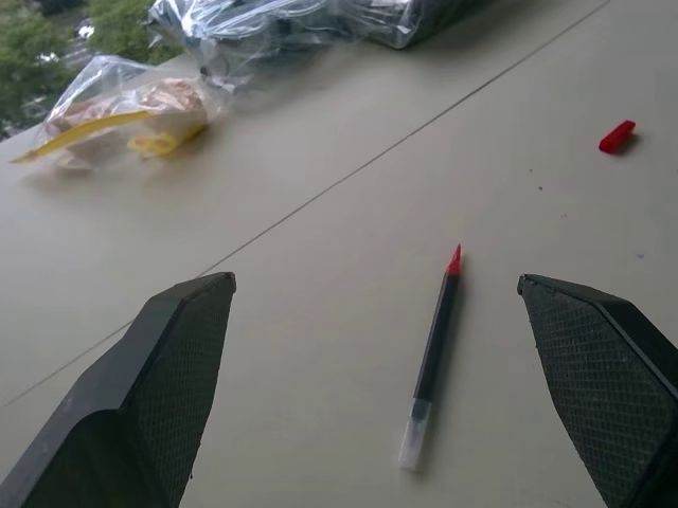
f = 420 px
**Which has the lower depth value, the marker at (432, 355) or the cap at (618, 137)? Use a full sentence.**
Measured from the camera, the closer of the marker at (432, 355) and the cap at (618, 137) is the marker.

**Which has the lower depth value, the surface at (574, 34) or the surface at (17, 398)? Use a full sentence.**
Measured from the camera, the closer of the surface at (574, 34) and the surface at (17, 398) is the surface at (17, 398).

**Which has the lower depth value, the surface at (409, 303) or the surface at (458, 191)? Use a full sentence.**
Measured from the camera, the closer of the surface at (409, 303) and the surface at (458, 191) is the surface at (409, 303).

